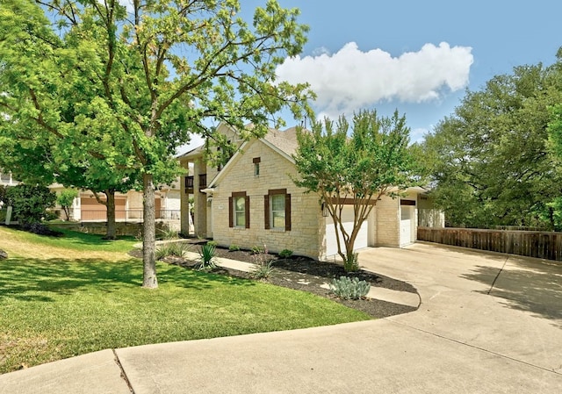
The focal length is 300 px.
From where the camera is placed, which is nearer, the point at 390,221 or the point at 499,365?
the point at 499,365

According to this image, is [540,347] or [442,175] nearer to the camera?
[540,347]

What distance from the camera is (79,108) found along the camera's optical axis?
7859mm

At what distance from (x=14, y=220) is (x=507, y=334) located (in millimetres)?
26793

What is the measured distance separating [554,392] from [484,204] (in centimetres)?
2017

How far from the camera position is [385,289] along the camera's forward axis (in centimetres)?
912

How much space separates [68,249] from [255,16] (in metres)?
14.3

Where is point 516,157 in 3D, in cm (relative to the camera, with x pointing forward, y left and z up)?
(1609, -1265, 212)

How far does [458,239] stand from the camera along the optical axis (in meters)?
18.8

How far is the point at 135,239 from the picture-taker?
69.3ft

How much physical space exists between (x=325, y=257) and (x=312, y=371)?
9845 mm

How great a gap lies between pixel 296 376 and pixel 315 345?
3.86 ft

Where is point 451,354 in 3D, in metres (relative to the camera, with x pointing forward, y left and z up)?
(4.81, -2.74, -2.52)

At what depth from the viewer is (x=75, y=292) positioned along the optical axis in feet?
23.8

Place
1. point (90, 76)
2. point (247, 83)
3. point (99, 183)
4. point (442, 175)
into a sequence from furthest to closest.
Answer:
point (442, 175), point (99, 183), point (247, 83), point (90, 76)

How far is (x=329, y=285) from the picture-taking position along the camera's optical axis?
8703mm

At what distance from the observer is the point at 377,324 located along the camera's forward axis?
6207mm

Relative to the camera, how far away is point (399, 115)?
10.0m

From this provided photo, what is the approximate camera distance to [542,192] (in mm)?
15328

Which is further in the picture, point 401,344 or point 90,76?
point 90,76

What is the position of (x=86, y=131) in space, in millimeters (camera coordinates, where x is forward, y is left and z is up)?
(8125, 5267, 1783)

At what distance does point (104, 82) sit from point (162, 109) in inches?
63.4

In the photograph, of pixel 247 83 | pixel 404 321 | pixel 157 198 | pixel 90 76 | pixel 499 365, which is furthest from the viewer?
pixel 157 198
